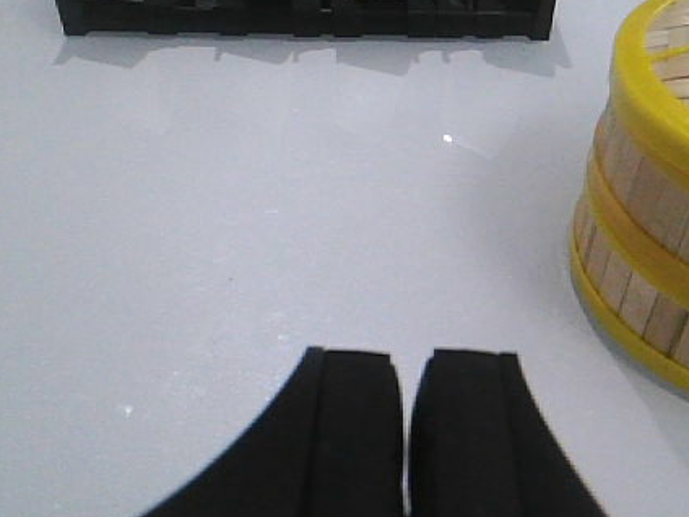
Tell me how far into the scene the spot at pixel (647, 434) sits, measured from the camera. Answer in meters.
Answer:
0.39 m
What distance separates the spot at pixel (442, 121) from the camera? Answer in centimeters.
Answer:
58 cm
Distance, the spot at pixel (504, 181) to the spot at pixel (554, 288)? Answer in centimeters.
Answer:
10 cm
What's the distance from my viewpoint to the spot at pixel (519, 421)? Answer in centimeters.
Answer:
10 cm
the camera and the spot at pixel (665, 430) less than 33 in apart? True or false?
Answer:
True
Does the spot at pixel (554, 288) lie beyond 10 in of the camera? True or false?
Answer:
True
